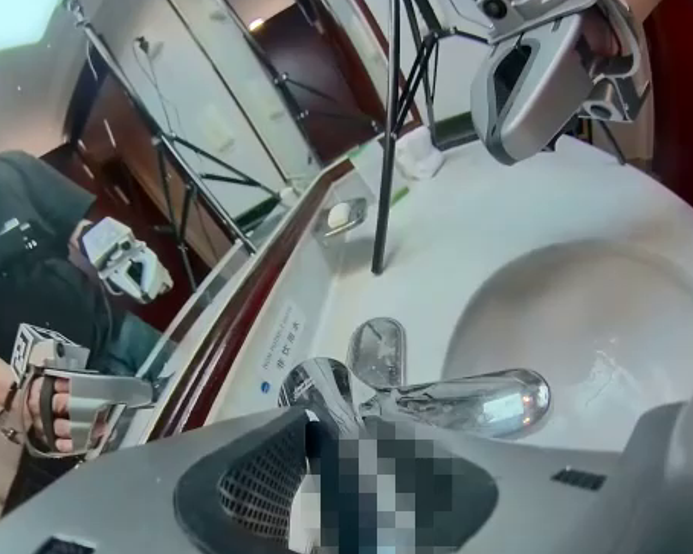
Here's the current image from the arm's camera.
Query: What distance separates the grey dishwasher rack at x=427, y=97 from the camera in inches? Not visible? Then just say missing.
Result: missing
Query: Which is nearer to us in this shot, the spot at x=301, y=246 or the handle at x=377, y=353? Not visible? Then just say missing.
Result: handle at x=377, y=353
